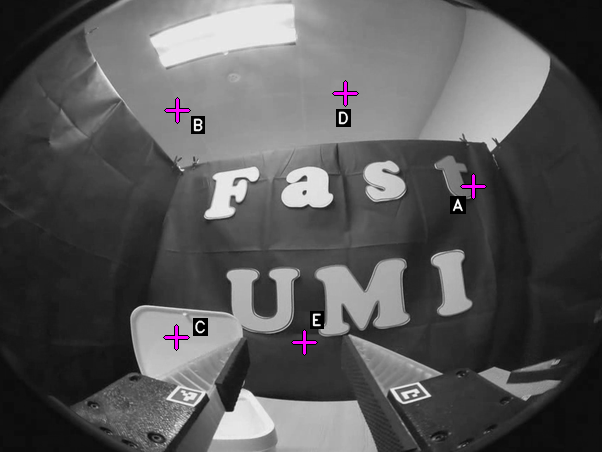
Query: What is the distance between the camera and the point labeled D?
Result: 163.1 centimetres
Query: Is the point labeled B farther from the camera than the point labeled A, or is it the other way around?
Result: the point labeled B
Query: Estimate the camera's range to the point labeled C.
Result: 26.5 centimetres
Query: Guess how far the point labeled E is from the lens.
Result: 70.7 centimetres
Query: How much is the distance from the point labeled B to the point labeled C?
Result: 235.8 centimetres
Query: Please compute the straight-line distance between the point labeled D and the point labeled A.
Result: 145.5 centimetres
